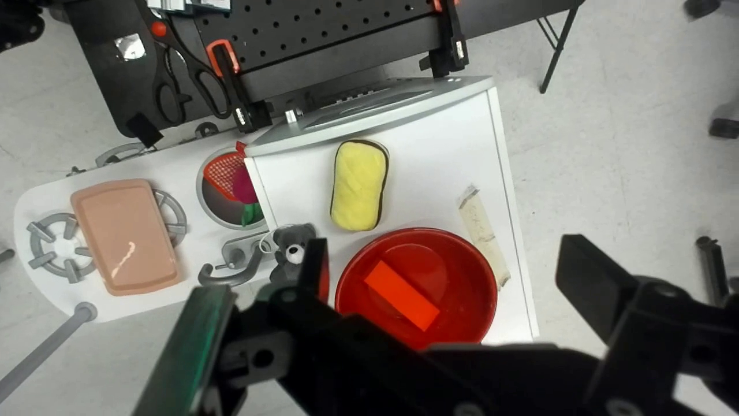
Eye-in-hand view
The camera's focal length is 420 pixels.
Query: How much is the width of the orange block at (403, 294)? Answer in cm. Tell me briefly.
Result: 3.0 centimeters wide.
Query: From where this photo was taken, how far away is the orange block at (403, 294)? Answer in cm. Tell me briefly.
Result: The orange block at (403, 294) sits about 44.5 centimeters away.
